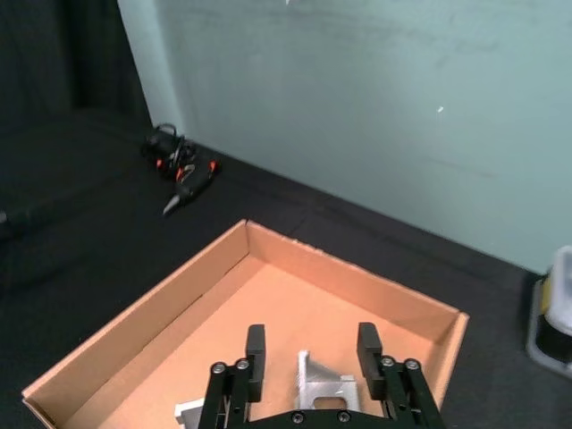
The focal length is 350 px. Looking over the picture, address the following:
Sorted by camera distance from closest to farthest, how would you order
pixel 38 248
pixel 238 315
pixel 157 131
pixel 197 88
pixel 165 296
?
1. pixel 165 296
2. pixel 238 315
3. pixel 38 248
4. pixel 157 131
5. pixel 197 88

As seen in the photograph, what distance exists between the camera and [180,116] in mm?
1058

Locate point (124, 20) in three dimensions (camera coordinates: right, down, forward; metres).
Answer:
(-0.381, -0.464, 0.828)

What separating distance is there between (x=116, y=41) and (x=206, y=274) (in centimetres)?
75.9

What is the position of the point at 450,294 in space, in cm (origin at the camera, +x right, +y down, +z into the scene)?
(14.7, 7.0, 31.1)

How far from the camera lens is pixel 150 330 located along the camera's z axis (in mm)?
265

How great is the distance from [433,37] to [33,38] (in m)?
0.710

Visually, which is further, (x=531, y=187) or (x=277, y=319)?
(x=531, y=187)

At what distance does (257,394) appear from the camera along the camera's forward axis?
13.3 cm

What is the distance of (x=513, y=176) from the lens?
1.804 feet

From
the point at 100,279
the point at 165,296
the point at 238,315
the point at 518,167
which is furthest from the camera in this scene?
the point at 518,167

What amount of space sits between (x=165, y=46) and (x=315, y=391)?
3.170 ft

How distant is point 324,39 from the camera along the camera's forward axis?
64.3 centimetres

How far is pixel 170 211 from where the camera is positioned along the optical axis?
410mm

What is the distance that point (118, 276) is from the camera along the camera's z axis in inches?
12.94

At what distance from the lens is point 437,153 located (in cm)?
61.0

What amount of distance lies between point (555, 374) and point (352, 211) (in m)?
0.229

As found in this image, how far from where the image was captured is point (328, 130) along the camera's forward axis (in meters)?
0.736

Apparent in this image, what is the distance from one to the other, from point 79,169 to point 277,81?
44.2 centimetres

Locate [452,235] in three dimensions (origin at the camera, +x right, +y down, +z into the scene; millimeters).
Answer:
(320, 39, 670)

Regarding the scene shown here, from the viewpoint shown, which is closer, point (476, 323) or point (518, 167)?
point (476, 323)

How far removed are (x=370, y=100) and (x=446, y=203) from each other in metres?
0.235

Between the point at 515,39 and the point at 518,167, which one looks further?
the point at 518,167
